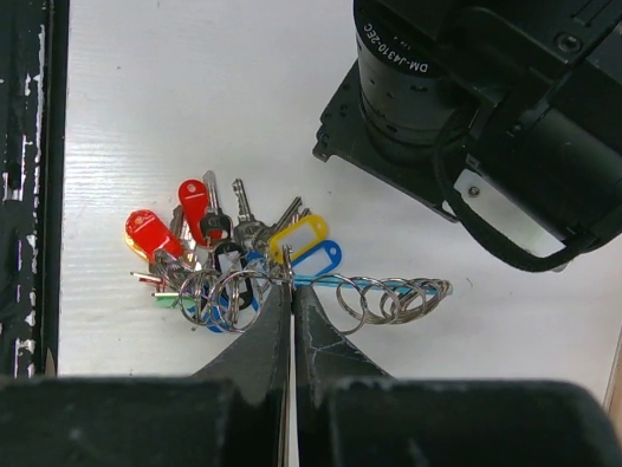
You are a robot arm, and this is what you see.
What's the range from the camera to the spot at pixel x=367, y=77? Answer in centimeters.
Roughly 18 centimeters.

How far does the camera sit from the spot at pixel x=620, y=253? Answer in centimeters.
Somewhere near 43 centimeters.

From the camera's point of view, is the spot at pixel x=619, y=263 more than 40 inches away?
No.

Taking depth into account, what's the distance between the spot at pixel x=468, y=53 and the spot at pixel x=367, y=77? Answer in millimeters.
Roughly 45 millimeters.

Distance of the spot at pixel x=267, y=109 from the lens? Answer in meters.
Roughly 0.35 meters.

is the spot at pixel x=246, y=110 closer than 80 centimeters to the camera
Yes.

